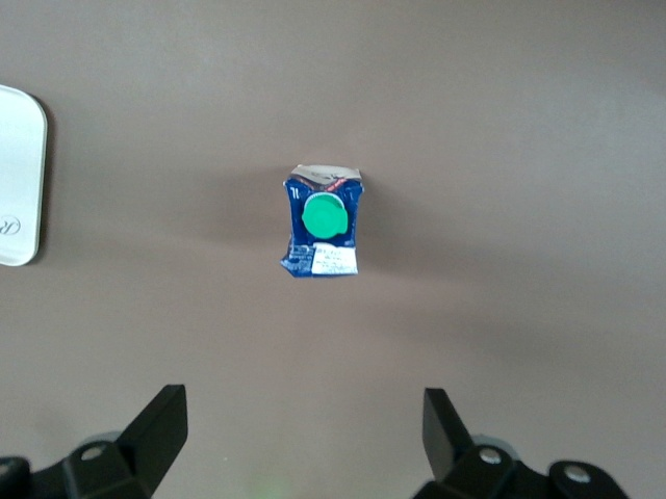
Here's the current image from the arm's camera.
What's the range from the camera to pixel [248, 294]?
approximately 53.8 centimeters
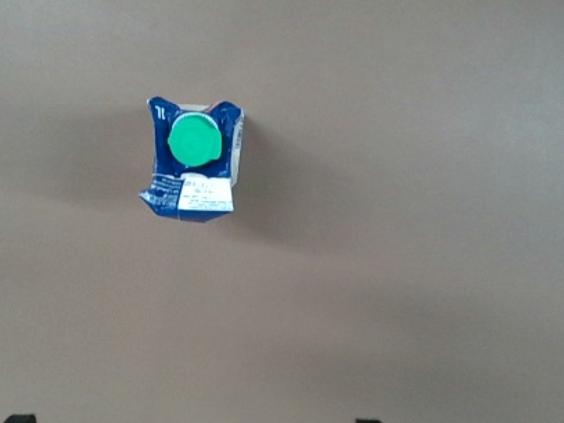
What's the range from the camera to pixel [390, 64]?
approximately 53.5 centimeters
